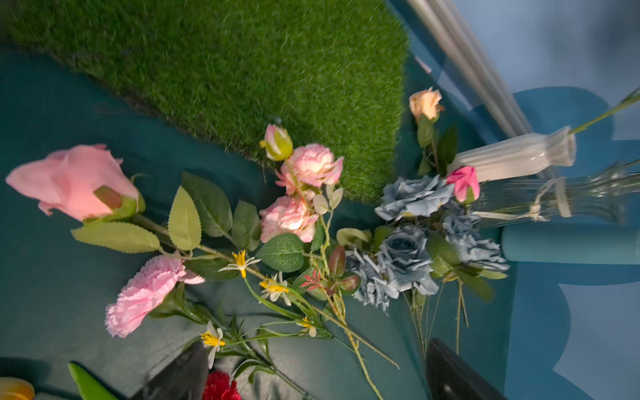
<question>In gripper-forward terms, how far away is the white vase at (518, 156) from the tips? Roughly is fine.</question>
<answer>27 cm</answer>
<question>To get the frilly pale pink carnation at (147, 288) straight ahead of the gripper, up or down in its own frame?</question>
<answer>Down</answer>
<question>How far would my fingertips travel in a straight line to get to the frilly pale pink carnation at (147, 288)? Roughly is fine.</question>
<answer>15 cm</answer>
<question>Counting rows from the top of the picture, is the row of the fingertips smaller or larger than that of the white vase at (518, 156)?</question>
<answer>Larger</answer>
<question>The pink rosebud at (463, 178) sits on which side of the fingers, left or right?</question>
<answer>Right</answer>
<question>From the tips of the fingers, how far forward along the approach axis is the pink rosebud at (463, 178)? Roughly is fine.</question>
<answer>26 cm</answer>
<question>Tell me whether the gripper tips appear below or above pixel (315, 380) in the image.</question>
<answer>Above</answer>
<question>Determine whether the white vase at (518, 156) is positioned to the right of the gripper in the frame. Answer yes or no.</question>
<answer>Yes</answer>
